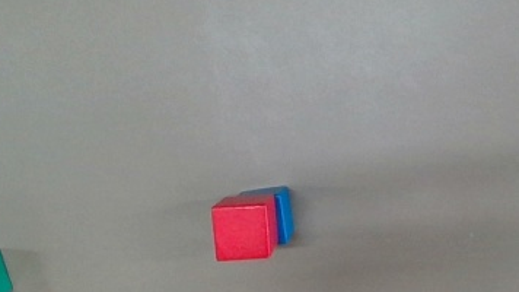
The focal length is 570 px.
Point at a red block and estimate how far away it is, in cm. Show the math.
Location: (242, 219)
Edges: (213, 228), (276, 228)
Span in the image = 276 − 213 = 63 px
Actual span ≈ 5.5 cm
Depth = focal length × actual span ÷ span in the image = 570 × 5.5 ÷ 63 = 49.8 cm
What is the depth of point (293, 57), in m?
0.569
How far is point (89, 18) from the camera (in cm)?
57.4
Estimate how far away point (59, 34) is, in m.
0.577
